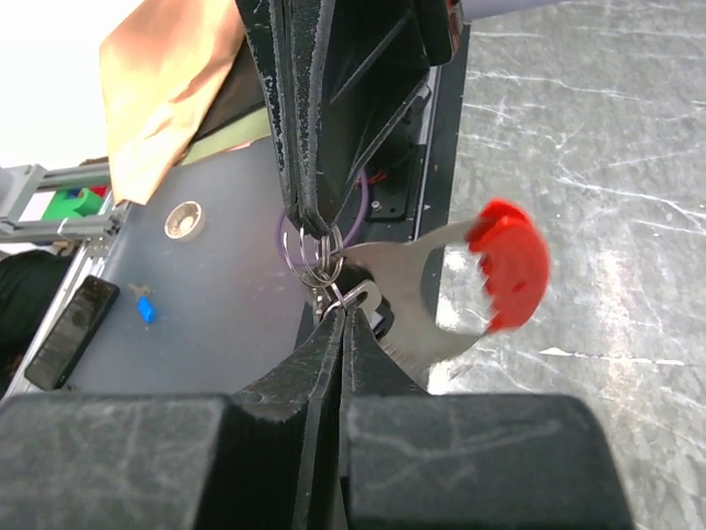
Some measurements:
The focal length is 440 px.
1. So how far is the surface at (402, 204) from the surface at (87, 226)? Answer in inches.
about 21 inches
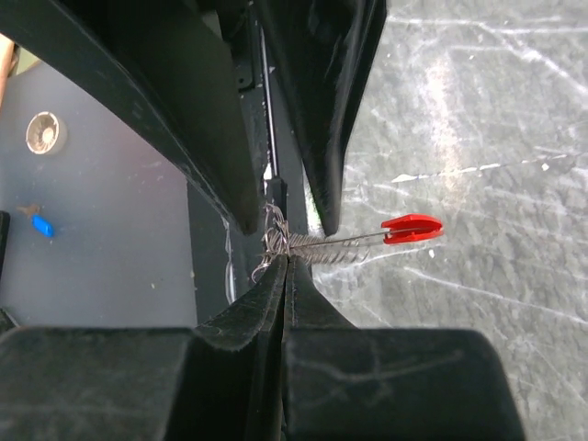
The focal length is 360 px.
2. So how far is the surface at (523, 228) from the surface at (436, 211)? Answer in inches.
about 3 inches
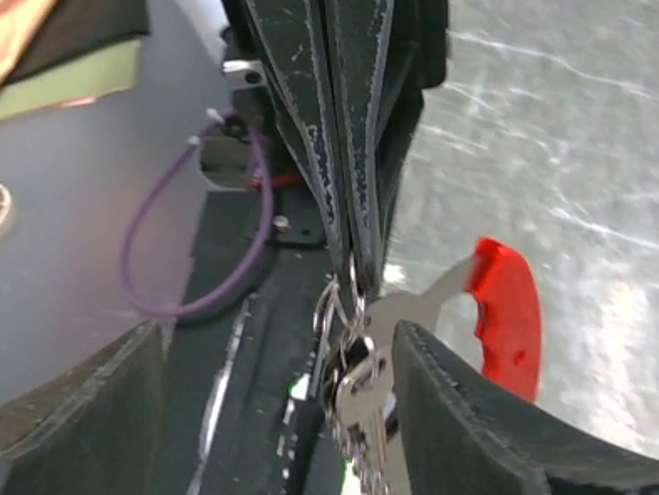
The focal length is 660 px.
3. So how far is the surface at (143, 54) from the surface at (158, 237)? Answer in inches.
about 9 inches
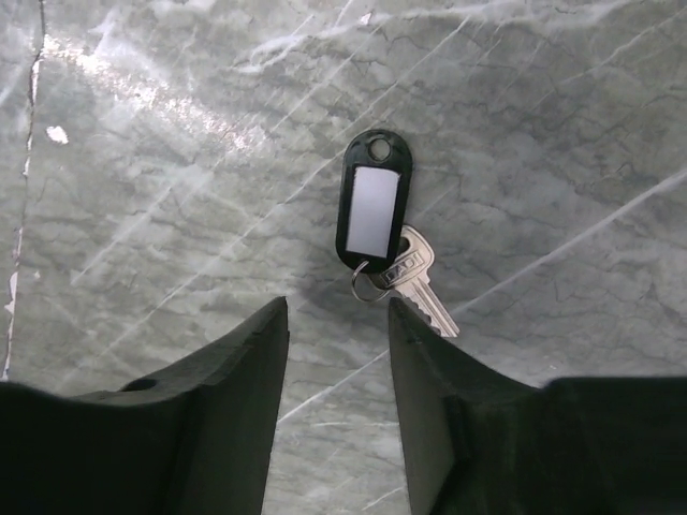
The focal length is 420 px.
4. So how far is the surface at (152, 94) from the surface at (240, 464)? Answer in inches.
about 4 inches
